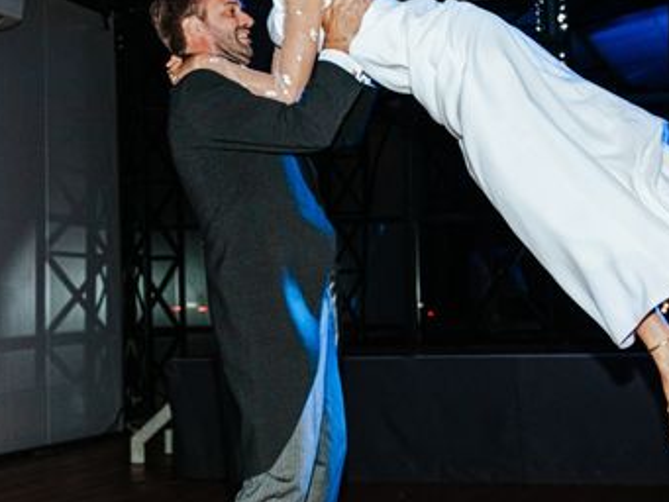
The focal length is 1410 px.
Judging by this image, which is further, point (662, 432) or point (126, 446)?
point (126, 446)

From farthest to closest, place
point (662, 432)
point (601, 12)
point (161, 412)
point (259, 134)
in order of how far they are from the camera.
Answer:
point (601, 12)
point (161, 412)
point (662, 432)
point (259, 134)

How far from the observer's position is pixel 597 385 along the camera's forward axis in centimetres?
641

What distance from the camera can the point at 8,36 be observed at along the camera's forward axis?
8.60 m

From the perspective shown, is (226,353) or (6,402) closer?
(226,353)

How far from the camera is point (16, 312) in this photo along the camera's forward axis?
8588mm

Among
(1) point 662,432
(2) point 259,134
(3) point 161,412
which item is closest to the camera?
(2) point 259,134

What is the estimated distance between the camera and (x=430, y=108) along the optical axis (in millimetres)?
3084

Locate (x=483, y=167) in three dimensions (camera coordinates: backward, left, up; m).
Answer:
(-2.97, -0.31, 0.17)

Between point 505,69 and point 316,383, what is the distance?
2.51ft

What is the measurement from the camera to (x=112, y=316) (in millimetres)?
9993

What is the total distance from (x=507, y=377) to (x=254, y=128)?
13.0 feet

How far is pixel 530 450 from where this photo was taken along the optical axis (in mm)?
6539

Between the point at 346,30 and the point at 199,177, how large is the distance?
0.43 metres

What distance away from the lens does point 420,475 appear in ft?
21.9

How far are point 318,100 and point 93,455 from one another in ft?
20.0

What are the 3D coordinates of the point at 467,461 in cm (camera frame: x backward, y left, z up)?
(-662, -62, -98)

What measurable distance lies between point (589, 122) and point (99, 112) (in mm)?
7269

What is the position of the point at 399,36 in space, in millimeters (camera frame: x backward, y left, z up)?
(-2956, -134, 448)

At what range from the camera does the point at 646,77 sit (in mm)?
15015

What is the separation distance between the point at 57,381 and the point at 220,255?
21.1 ft

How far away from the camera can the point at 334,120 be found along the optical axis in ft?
9.09

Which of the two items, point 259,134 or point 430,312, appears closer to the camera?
point 259,134
